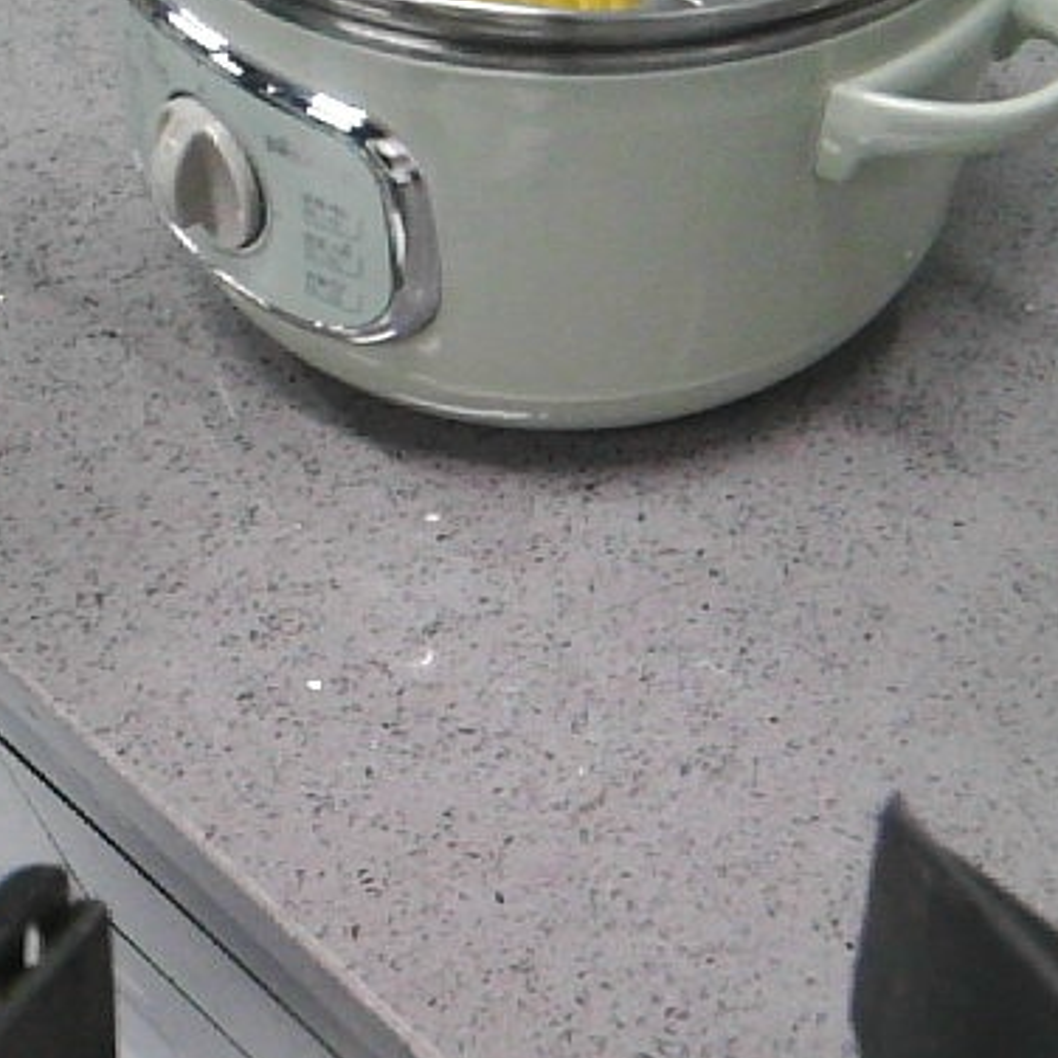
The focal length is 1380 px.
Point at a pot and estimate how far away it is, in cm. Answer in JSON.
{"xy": [505, 215], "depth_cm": 32.1}
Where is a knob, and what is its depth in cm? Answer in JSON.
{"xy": [206, 184], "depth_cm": 34.6}
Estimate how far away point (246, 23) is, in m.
0.317
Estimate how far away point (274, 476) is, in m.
0.403
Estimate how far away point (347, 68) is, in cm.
30.8
